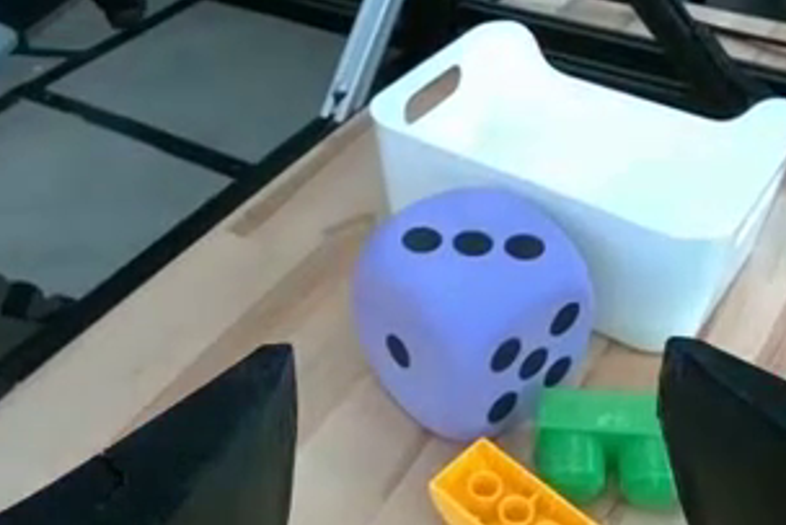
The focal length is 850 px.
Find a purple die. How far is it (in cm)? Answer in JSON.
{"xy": [469, 278], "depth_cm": 33.3}
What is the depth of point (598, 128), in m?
0.482
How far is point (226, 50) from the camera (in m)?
2.417
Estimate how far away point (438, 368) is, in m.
0.337
